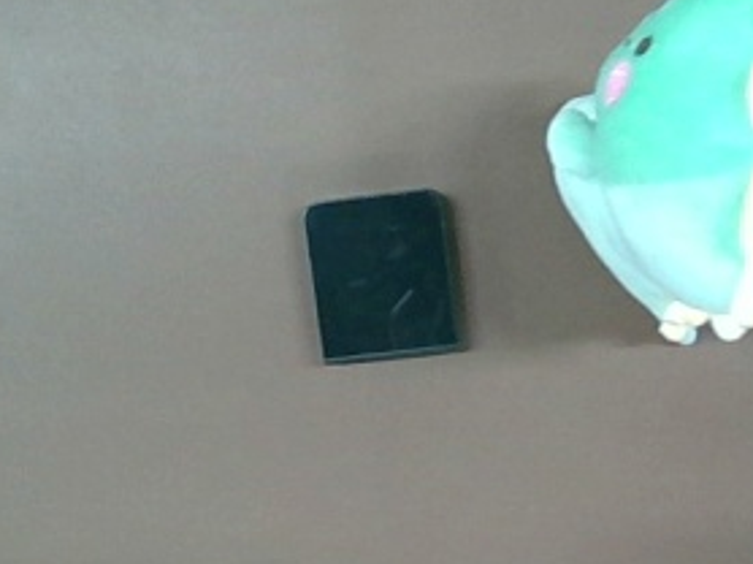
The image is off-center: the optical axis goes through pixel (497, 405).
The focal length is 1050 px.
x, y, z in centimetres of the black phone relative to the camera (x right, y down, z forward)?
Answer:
(-5.9, -6.6, 54.2)
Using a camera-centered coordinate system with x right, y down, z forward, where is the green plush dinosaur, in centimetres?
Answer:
(7.7, -9.1, 36.7)
